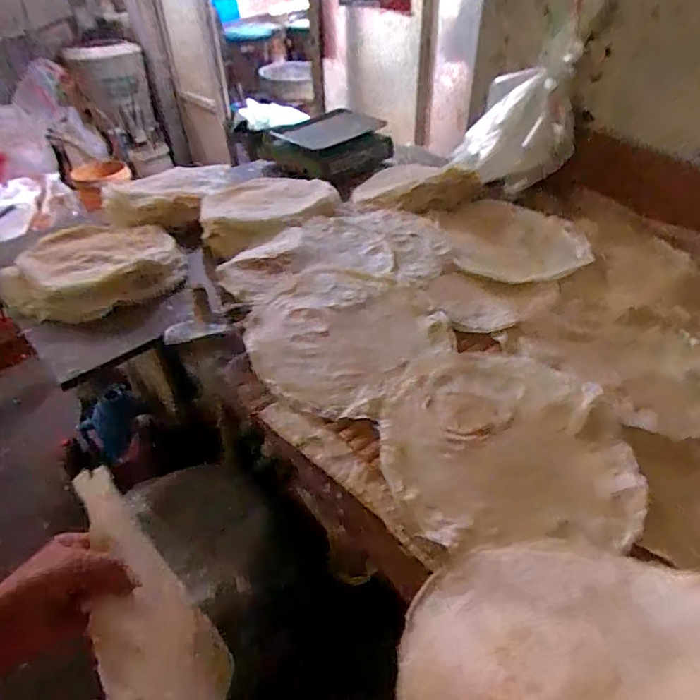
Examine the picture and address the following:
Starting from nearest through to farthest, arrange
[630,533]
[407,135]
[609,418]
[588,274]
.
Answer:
[630,533], [609,418], [588,274], [407,135]

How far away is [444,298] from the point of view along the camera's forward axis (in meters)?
0.934

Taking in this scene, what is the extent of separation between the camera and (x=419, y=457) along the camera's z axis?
660 millimetres

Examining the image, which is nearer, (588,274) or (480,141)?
(588,274)

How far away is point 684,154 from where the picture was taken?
1251 millimetres

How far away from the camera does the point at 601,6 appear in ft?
3.642

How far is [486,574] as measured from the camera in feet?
1.795

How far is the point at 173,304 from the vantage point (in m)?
1.074

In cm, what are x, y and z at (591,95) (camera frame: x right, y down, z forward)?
(61.4, -64.6, 122.1)

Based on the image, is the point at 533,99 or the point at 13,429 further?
the point at 13,429

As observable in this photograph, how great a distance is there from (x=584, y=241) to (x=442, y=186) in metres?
0.366

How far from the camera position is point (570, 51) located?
1.193m

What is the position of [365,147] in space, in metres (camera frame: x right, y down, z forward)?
(0.051, -0.678, 1.604)

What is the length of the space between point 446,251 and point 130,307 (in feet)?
2.383

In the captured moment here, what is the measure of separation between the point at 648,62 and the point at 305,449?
1254 mm

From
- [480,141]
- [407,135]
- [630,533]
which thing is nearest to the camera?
[630,533]

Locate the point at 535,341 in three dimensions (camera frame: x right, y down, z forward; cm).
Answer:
(33.3, -1.5, 86.3)

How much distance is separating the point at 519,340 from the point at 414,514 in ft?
1.346

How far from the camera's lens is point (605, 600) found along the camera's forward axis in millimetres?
514

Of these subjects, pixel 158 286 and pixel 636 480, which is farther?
pixel 158 286

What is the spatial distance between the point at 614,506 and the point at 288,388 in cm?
47.4

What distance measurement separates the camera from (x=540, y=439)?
701 millimetres

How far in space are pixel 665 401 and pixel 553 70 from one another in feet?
3.006
